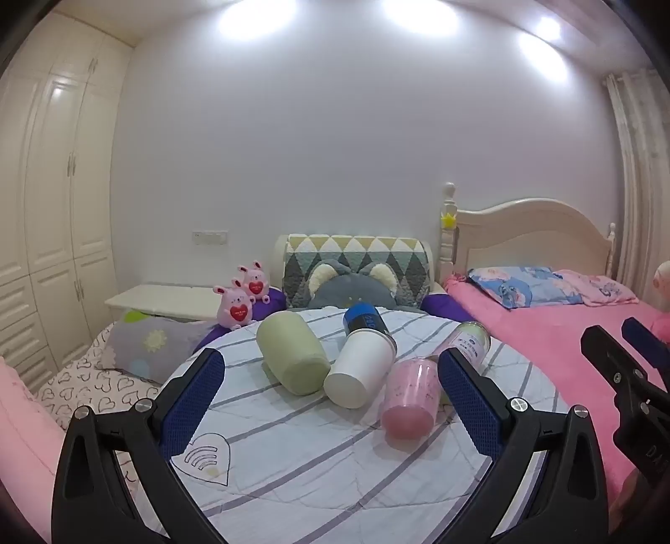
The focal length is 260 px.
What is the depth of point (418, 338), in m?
0.427
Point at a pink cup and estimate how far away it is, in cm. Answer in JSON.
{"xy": [411, 397], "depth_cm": 21.4}
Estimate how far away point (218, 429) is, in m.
0.217
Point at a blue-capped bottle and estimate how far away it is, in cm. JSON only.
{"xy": [364, 317], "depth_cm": 37.6}
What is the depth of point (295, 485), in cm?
16.2
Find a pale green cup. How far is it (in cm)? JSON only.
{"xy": [290, 354], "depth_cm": 28.4}
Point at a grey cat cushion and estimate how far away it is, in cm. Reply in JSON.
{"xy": [351, 285], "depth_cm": 100.0}
